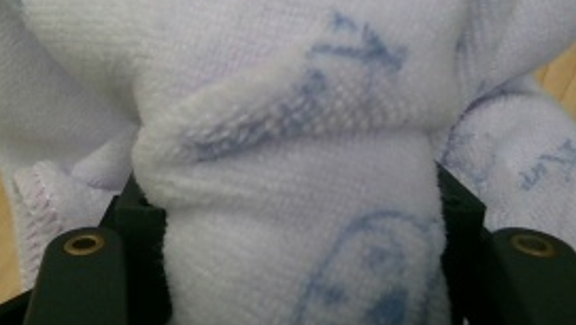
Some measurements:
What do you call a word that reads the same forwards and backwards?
A palindrome
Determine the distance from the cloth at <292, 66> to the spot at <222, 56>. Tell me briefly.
Straight line: 1.1 cm.
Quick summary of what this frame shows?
A pale terry cloth with faded blue printing is bunched up between the black gripper jaws, with a bit of light wood-look surface visible at the edges.
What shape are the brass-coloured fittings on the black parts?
They're round rings with a hole in the middle.
